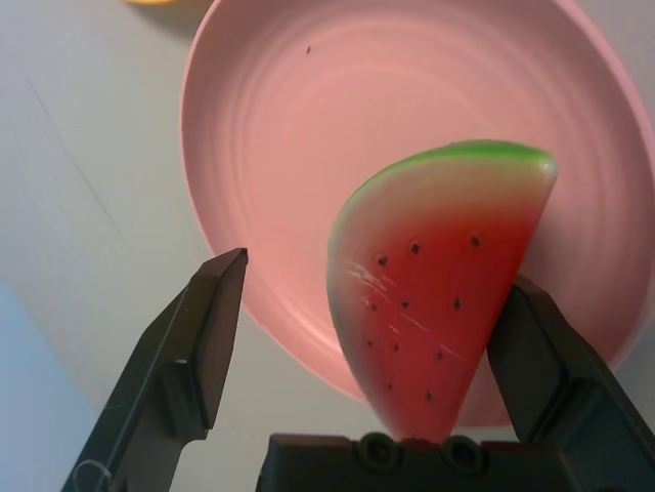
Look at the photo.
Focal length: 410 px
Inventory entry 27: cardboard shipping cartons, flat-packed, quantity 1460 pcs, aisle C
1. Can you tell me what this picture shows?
A toy-like slice of watermelon sits between the dark jaws of a gripper, above a pink plate on a pale surface.
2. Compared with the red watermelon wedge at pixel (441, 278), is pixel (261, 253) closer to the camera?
No
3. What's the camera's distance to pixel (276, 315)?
~225 millimeters
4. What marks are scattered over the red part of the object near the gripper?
Small dark seed-like spots are scattered over it, along with a few pale scratches.
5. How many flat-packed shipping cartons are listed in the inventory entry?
1460 pcs
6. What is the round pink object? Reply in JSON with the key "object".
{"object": "plate"}
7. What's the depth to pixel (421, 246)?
~103 millimeters
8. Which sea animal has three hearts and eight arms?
An octopus
